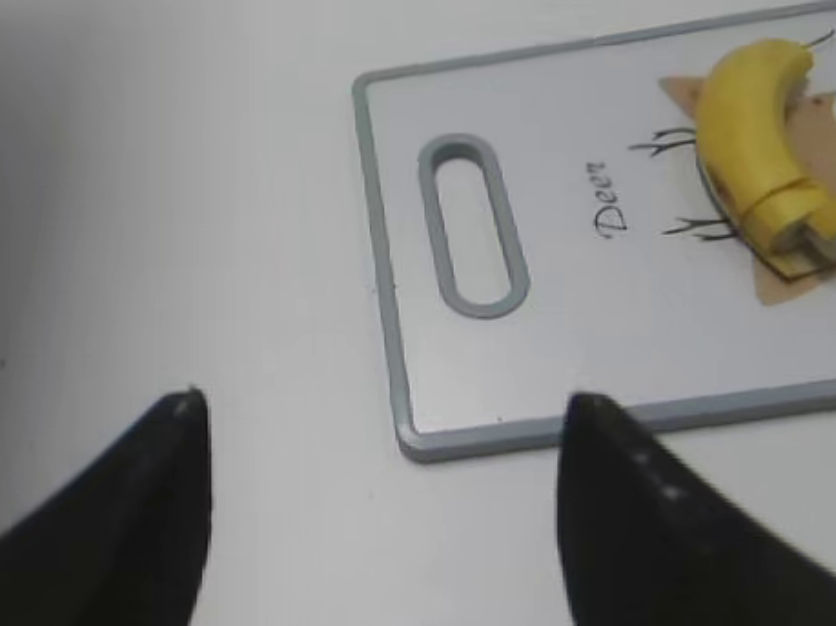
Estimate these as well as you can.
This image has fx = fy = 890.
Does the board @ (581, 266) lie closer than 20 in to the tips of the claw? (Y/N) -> Y.
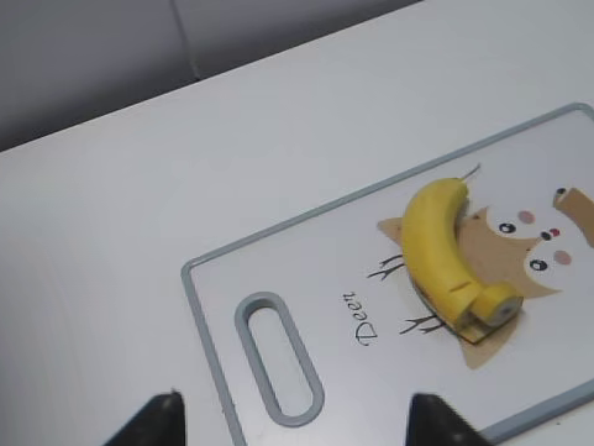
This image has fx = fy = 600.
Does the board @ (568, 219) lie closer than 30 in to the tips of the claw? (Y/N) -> Y.
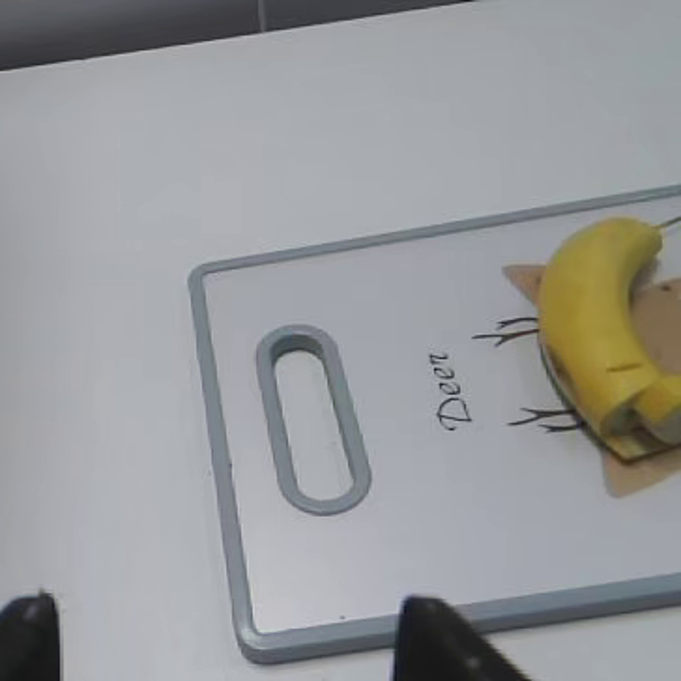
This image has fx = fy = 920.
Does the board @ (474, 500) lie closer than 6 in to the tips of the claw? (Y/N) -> N.
